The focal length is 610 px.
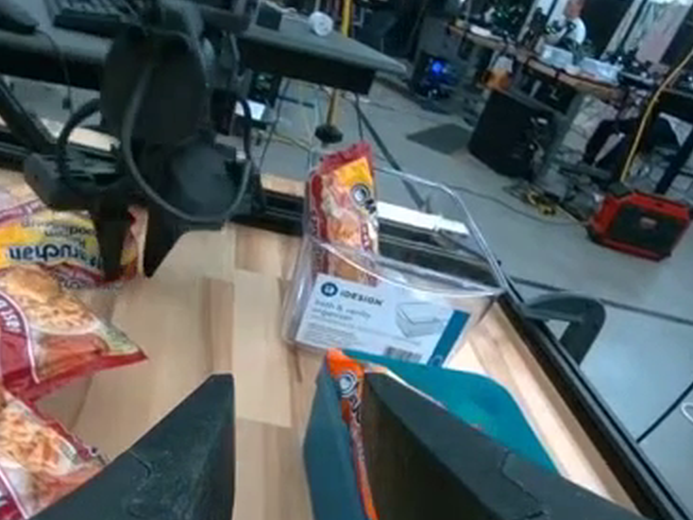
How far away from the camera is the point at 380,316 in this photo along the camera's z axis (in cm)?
45.7

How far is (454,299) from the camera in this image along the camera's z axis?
453mm

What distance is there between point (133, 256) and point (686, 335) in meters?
3.131

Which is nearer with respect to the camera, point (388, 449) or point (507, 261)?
point (388, 449)

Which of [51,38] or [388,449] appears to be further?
[51,38]

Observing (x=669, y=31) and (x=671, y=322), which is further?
(x=669, y=31)

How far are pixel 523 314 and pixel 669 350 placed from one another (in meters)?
2.548

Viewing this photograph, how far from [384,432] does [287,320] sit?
40.0 cm

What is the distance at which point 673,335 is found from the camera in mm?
3022

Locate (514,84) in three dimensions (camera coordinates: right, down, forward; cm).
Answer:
(113.4, -121.1, 453.2)

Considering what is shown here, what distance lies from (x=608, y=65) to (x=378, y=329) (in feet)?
13.635

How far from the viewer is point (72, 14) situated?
0.906m

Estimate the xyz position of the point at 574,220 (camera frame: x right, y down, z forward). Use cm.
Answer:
(142.0, -24.3, 416.3)

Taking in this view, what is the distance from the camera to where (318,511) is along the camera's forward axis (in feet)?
1.100

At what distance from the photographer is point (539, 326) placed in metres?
0.630

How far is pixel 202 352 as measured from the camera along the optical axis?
17.14 inches

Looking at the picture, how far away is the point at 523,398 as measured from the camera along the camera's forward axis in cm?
53.7
